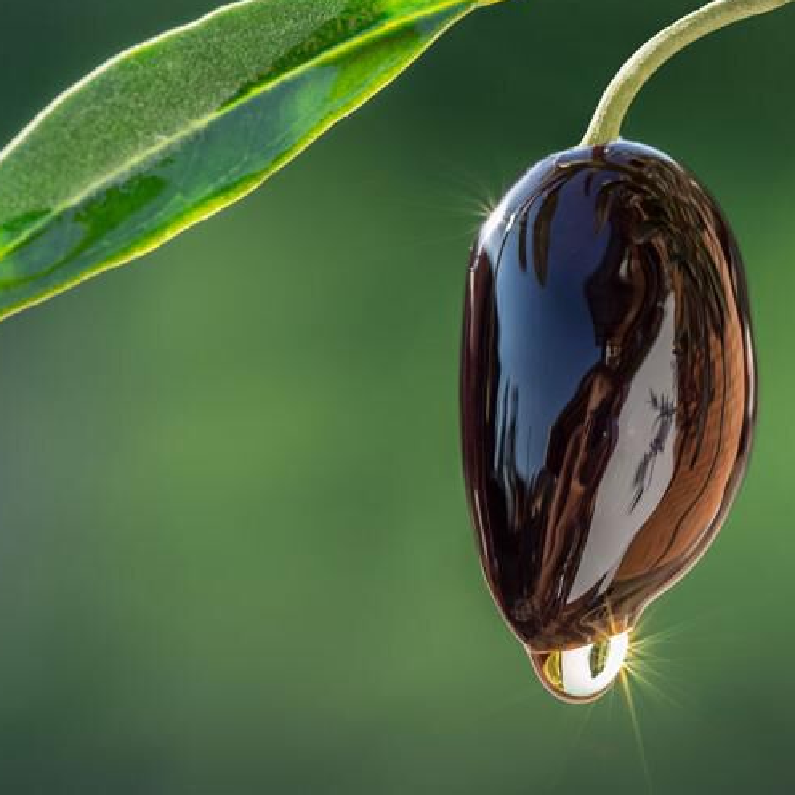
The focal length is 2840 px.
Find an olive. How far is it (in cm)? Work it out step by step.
Pixel: (601, 401)
Edge pixels: (577, 699), (621, 141)
Apparent size = sqrt((621 - 577)^2 + (699 - 141)^2) = 560 px
Real size: about 2.8 cm
Distance from the camera = focal length * real size / apparent size = 2840 * 2.8 / 560 = 14.2 cm
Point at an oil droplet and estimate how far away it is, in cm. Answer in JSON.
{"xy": [582, 667], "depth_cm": 14.6}
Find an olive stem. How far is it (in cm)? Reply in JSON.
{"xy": [733, 15], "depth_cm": 12.8}
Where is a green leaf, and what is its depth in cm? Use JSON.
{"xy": [156, 151], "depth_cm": 12.9}
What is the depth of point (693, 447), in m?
0.140
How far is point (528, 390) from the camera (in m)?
0.138
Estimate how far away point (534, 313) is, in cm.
13.9
